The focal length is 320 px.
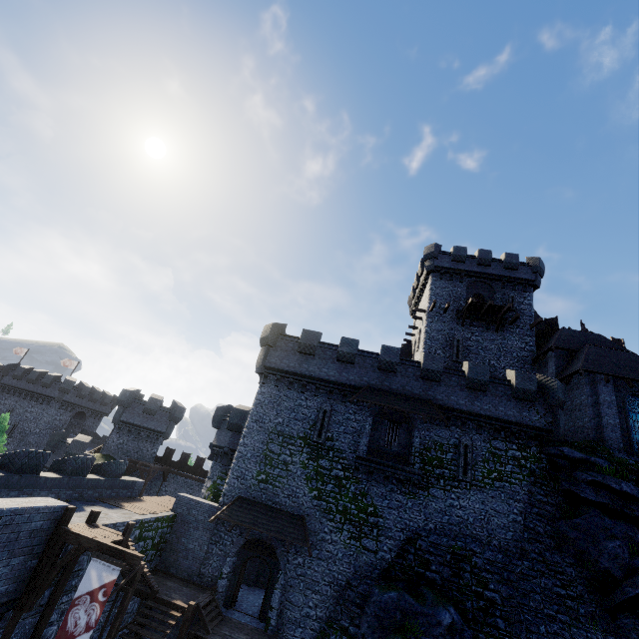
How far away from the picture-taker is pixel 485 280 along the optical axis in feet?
107

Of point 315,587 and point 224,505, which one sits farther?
point 224,505

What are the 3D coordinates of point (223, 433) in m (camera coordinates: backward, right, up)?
(-27.50, -8.29, -9.84)

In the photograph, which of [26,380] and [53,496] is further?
[26,380]

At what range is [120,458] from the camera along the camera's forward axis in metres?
33.5

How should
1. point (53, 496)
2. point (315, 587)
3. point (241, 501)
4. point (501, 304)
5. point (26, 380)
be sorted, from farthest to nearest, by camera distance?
1. point (26, 380)
2. point (501, 304)
3. point (241, 501)
4. point (315, 587)
5. point (53, 496)

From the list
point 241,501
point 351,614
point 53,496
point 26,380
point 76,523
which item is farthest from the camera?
point 26,380

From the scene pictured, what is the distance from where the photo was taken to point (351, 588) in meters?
17.5

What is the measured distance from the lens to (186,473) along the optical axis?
35062mm

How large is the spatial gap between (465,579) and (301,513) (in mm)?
9489

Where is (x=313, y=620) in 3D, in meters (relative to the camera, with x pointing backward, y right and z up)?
(-17.17, -0.35, -16.18)

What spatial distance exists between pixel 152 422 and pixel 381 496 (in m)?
27.3

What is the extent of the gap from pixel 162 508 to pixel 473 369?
871 inches

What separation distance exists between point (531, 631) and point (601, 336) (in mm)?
22835

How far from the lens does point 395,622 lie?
15094mm

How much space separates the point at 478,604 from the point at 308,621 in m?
8.98

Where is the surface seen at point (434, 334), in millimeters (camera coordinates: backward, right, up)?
(-30266, 10924, -1466)

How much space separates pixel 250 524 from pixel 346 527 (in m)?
5.73

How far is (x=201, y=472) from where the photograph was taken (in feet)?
117

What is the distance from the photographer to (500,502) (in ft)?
62.3

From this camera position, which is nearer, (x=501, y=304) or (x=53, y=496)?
(x=53, y=496)

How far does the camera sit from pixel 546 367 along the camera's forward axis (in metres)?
26.8

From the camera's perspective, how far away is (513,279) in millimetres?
31984
